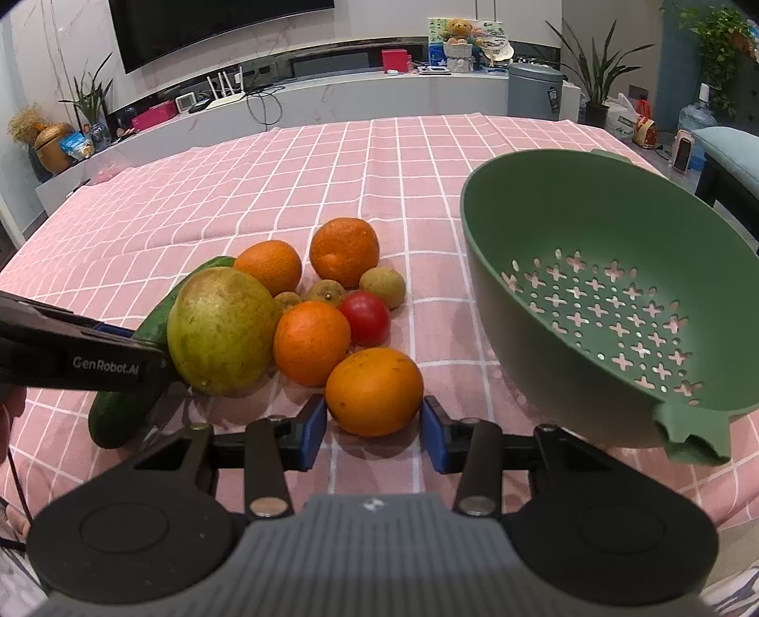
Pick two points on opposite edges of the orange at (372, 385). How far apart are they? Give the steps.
Real size ~ 3.5 cm
Opposite edges: (359, 352), (390, 432)
Apparent size = sqrt((390 - 359)**2 + (432 - 352)**2) = 86 px
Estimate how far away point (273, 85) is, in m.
1.450
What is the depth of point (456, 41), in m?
1.229
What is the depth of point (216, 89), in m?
1.441
